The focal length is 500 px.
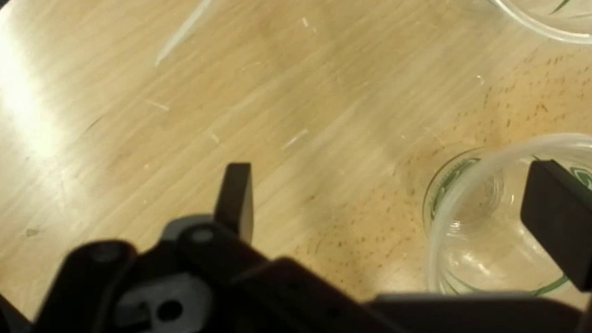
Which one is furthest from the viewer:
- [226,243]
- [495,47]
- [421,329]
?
[495,47]

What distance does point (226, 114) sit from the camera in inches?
10.92

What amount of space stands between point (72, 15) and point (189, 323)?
0.738 ft

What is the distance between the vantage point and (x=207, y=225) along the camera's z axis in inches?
4.51

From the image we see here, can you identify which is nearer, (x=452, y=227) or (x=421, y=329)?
(x=421, y=329)

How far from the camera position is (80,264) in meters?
0.10

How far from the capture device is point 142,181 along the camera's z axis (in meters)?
0.28

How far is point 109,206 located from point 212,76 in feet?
0.31

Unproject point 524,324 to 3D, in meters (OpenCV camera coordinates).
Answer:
(0.040, 0.028, 0.086)

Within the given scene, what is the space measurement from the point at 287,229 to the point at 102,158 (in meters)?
0.11

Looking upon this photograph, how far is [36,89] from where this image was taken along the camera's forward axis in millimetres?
279

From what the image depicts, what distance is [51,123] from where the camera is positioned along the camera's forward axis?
28.2 cm

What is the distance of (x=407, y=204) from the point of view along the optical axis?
282 millimetres

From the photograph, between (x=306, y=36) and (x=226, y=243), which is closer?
(x=226, y=243)

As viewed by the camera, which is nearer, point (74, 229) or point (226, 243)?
point (226, 243)

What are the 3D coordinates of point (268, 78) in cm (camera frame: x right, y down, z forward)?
(-1.5, -4.8, 27.4)

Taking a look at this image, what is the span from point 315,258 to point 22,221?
170 mm

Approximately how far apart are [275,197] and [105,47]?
0.409 ft

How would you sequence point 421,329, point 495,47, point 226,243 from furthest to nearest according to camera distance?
1. point 495,47
2. point 226,243
3. point 421,329

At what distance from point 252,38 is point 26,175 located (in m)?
0.15

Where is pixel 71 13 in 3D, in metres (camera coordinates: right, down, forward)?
(-0.121, -0.083, 0.272)

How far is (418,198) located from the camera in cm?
28.1

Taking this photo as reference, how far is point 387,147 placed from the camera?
0.28 metres
